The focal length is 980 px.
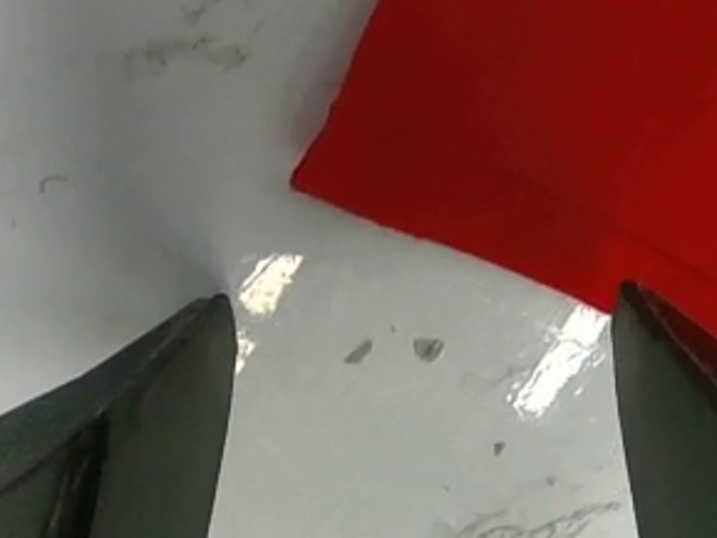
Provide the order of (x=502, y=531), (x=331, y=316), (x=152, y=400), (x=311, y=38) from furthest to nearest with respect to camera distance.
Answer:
(x=502, y=531) → (x=331, y=316) → (x=311, y=38) → (x=152, y=400)

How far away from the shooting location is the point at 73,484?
87 mm

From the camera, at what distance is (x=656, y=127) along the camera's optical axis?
6.00 inches

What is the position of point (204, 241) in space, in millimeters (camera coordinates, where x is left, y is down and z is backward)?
(23, -4, -148)

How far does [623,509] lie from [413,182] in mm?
88

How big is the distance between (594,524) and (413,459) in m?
0.044

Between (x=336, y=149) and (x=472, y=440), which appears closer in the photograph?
(x=336, y=149)

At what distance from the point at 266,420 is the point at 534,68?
73 mm

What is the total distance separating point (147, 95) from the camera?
0.135 metres

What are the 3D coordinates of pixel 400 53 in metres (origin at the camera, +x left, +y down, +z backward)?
(-0.006, -0.031, -0.139)

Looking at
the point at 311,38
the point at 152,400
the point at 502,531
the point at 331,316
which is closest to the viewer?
the point at 152,400

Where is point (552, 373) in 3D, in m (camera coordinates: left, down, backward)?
(-0.035, 0.018, -0.173)

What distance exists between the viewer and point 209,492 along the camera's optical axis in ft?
0.441

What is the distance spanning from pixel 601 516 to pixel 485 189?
3.13 inches

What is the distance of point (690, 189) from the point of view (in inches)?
6.28

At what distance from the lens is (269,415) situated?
6.54 inches

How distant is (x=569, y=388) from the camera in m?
0.175

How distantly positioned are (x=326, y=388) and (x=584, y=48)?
0.229 feet

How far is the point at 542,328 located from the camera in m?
0.168

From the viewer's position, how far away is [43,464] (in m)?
0.086

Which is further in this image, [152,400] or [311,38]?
[311,38]
